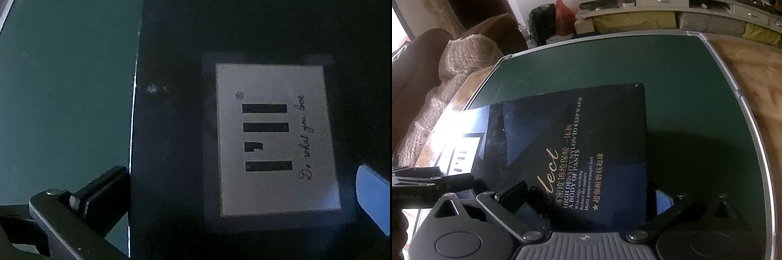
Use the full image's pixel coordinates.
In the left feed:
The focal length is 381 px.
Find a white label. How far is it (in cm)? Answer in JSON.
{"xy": [276, 137], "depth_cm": 14.1}
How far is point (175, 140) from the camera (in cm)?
13.6
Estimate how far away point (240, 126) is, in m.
0.140
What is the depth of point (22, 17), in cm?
23.5
